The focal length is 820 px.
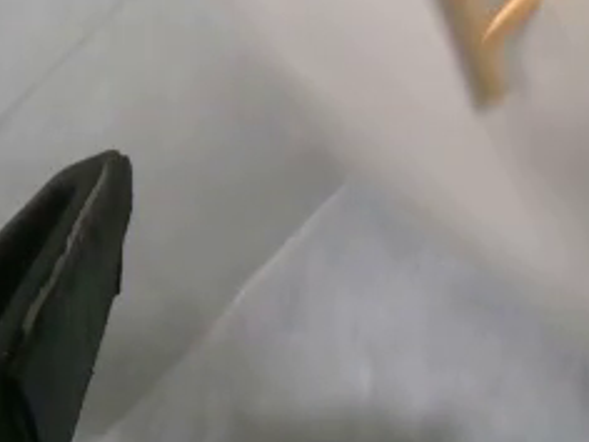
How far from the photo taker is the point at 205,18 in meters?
0.741

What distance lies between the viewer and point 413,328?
3.064 ft

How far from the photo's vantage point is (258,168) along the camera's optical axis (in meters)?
0.923

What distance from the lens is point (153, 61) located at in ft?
2.425

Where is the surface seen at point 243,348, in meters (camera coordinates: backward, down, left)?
(-1.063, 0.164, 0.062)

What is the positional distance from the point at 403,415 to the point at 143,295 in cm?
32.6

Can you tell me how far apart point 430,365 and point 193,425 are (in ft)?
1.117

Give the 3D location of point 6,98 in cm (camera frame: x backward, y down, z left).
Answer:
(-68.4, -9.9, 23.1)

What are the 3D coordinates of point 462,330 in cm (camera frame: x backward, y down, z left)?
(-89.5, 12.3, -18.9)

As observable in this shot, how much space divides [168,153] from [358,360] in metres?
0.335

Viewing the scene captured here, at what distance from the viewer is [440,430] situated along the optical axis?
883mm

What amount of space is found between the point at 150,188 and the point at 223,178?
0.086m

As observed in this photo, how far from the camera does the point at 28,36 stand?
657 millimetres

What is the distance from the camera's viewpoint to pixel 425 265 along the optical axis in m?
0.949

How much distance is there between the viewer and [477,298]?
2.958 ft

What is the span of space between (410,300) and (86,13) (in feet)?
1.593

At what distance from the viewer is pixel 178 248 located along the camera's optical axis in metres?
0.939

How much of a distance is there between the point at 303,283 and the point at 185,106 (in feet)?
1.069
